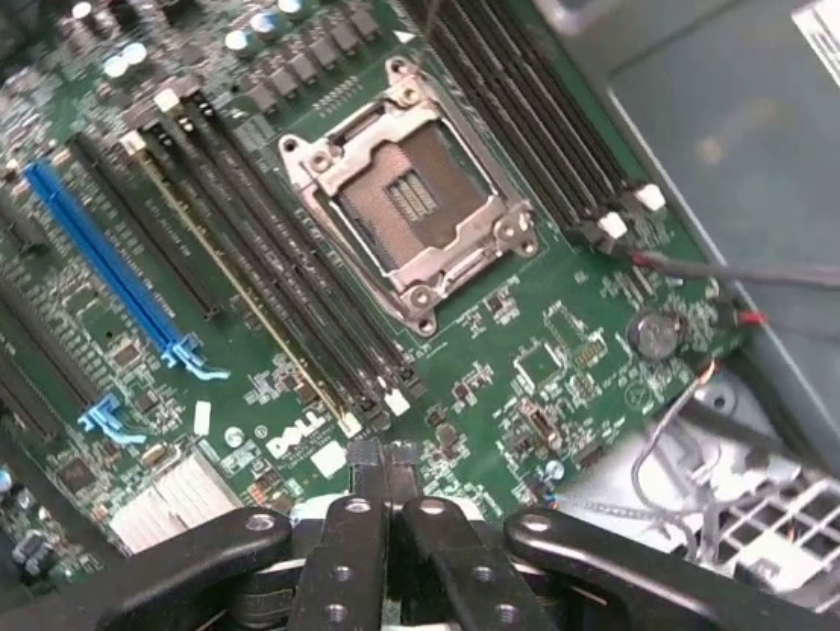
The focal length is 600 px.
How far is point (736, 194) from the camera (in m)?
0.226
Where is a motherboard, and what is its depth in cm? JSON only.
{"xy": [282, 213], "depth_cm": 24.4}
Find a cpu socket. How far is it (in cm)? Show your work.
Pixel: (404, 184)
Edges: (351, 116), (471, 277)
Span in the image = √((471 − 351)² + (277 − 116)²) = 201 px
True span ≈ 8.3 cm
Depth = focal length × true span / span in the image = 600 × 8.3 / 201 = 24.8 cm
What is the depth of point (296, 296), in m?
0.248
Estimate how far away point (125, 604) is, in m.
0.078
